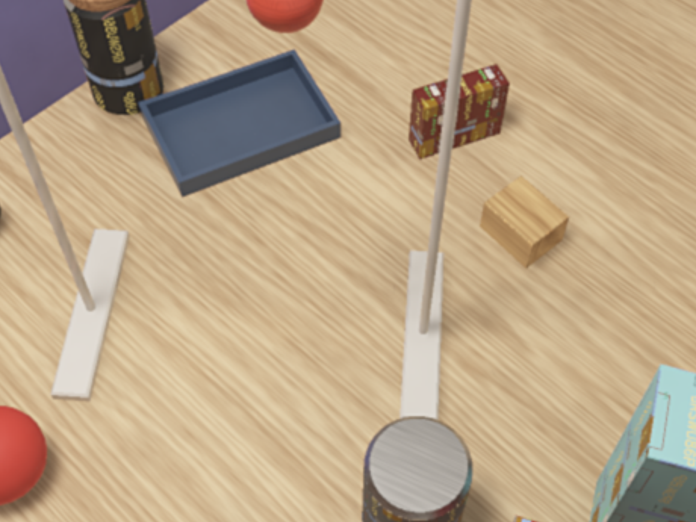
I'd like to know how much farther the box @ [472, 111] is than the can @ [415, 489] from where the camera is.
10.1 inches

What distance is there between the surface at [286, 153] and the can @ [415, 489]?
15.4 inches

Taking depth into account, what's the distance between the box @ [472, 111] and the block @ [524, 221]?
4.8 inches

